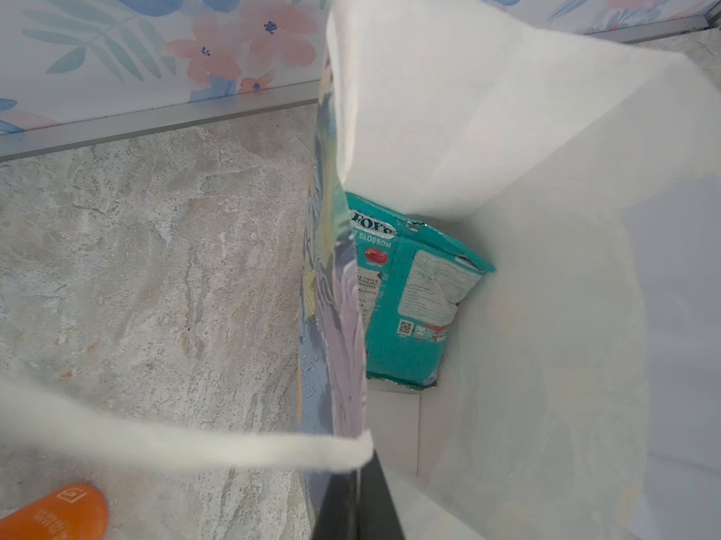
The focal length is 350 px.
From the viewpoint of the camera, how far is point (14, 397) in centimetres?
28.8

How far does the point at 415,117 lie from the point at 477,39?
47 mm

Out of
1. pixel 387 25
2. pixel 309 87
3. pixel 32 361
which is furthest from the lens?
pixel 309 87

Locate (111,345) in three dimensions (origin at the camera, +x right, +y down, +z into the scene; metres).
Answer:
(-0.218, 0.062, 0.309)

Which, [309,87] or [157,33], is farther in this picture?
[309,87]

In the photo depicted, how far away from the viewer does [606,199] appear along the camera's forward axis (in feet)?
0.528

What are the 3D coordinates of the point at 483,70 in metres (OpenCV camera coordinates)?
(0.046, -0.071, 0.131)

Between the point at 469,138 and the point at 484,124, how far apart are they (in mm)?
13

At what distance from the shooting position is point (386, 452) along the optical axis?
32.9cm

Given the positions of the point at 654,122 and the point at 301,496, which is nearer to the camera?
the point at 654,122

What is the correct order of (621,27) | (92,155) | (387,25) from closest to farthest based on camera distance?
(387,25)
(92,155)
(621,27)

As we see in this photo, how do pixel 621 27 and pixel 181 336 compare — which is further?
pixel 621 27

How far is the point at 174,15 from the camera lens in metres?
0.301

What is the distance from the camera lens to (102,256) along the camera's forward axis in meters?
0.323

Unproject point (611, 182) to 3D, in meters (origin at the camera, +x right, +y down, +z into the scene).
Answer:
(0.113, -0.037, 0.156)

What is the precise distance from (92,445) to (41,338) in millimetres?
96

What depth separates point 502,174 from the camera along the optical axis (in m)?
0.205

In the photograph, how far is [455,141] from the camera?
0.585 feet

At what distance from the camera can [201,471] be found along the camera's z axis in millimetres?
300

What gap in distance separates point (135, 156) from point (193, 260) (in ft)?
0.386

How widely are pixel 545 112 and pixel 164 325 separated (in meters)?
0.327

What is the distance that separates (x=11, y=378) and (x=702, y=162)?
0.460 m

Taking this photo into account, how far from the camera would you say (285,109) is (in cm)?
38.9
